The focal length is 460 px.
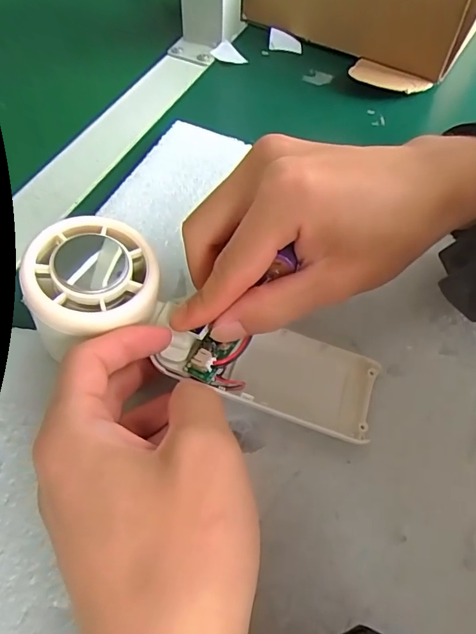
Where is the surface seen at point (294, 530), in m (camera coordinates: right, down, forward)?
(0.024, 0.090, 0.192)

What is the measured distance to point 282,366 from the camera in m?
0.23

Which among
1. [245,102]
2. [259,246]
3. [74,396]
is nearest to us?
[74,396]

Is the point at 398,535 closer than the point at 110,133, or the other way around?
the point at 398,535

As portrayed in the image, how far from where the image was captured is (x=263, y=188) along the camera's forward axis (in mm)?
165

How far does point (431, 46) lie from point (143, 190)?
0.874 feet

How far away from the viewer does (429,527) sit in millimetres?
193

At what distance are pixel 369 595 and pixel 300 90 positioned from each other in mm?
367

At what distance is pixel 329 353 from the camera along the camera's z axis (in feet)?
0.74

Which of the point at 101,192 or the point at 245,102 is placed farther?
the point at 245,102

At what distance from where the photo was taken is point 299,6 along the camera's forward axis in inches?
15.22

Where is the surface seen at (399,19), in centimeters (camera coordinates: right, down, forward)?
(12.7, -23.5, 36.0)

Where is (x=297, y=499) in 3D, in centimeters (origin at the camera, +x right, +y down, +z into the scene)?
(2.6, 8.0, 19.9)

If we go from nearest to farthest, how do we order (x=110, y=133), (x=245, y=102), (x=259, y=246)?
1. (x=259, y=246)
2. (x=110, y=133)
3. (x=245, y=102)

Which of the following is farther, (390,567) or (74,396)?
(390,567)

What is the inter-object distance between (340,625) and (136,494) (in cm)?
10.6

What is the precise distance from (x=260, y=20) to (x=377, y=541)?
440 mm

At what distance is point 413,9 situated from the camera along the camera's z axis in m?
0.35

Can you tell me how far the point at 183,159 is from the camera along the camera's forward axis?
310 millimetres

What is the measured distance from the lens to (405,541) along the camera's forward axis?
7.51 inches

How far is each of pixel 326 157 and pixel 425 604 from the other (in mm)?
177

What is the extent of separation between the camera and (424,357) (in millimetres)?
237

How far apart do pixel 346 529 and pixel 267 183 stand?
0.476 feet
